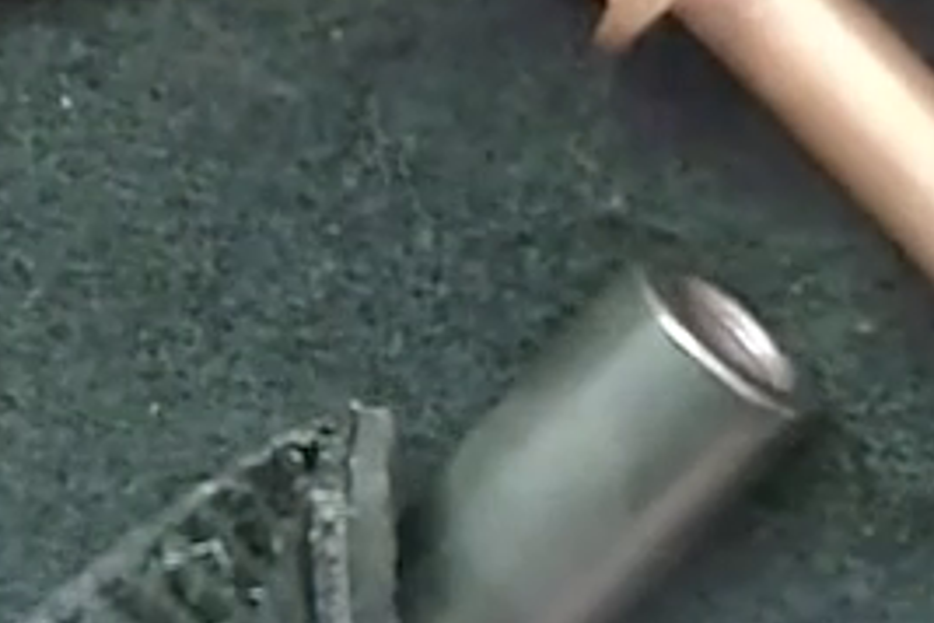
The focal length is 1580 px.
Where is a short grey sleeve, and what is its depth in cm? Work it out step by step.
Location: (603, 488)
Opposite edges: (493, 406), (659, 572)
Apparent size = sqrt((659 - 493)^2 + (572 - 406)^2) = 235 px
True size: about 1.8 cm
Distance from the camera = focal length * true size / apparent size = 1580 * 1.8 / 235 = 12.1 cm
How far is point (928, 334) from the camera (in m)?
0.127
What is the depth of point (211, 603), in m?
0.104
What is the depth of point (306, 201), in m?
0.144
